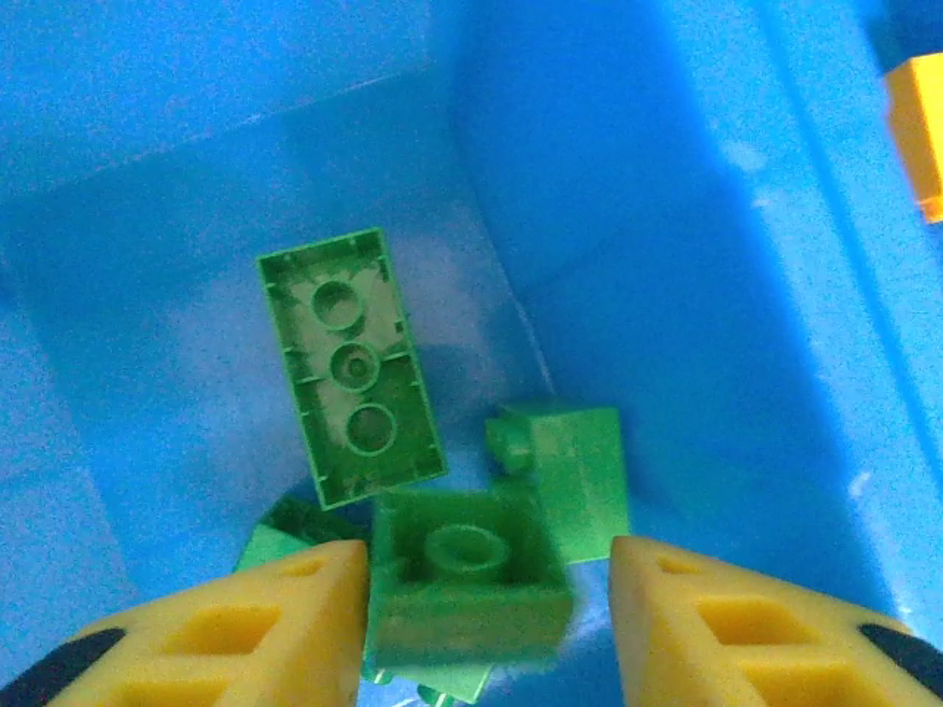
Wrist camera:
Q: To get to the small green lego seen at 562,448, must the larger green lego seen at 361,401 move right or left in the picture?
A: right
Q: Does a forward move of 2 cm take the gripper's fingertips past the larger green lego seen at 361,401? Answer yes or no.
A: no
